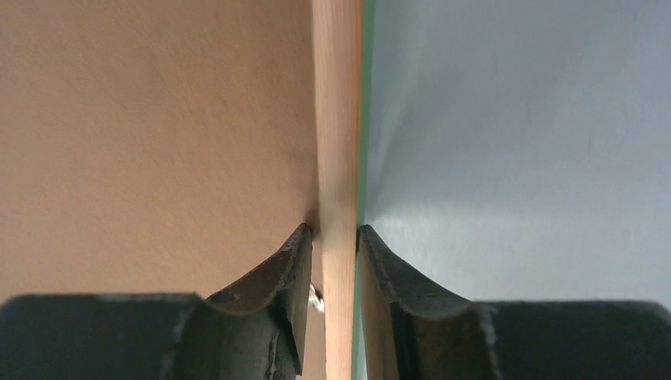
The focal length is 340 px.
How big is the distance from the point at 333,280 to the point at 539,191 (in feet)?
0.30

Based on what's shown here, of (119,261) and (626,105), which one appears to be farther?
(119,261)

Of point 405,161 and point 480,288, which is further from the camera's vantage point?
point 480,288

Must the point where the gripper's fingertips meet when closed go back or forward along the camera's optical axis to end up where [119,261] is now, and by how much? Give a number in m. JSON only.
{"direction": "forward", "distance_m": 0.060}

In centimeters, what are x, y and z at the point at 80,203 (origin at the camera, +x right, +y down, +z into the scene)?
(-14.3, 0.7, 18.7)

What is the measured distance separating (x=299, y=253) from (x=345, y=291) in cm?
5.6

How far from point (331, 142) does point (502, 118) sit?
0.06 meters

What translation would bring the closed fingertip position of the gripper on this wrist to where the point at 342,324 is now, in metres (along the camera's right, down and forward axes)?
(0.003, 0.048, 0.016)

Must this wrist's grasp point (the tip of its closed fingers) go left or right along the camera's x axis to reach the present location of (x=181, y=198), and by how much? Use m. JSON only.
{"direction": "left", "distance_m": 0.073}

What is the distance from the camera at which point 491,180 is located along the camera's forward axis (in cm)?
13.0

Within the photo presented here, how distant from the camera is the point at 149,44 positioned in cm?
12.2

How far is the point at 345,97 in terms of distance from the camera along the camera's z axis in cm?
11.3

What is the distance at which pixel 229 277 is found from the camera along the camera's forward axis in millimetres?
185

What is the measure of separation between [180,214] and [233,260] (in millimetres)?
35

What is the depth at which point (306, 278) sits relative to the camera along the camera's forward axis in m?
0.12

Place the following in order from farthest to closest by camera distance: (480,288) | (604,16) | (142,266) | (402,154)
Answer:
(142,266)
(480,288)
(402,154)
(604,16)

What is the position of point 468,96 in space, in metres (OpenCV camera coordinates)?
(0.044, -0.032, 0.116)

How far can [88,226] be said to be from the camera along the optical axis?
197 mm

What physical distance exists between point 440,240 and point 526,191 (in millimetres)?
41

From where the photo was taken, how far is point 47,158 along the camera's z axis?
173mm

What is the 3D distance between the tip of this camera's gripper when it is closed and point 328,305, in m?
0.04

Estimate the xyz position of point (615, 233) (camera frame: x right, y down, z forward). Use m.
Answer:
(0.106, 0.017, 0.130)

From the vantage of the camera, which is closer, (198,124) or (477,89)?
(477,89)

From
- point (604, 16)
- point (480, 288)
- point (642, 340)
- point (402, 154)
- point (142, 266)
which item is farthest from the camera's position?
point (142, 266)

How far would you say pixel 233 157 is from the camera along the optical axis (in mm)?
141

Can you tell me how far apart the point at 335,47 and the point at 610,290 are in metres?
0.15

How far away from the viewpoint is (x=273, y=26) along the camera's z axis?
10.9 cm
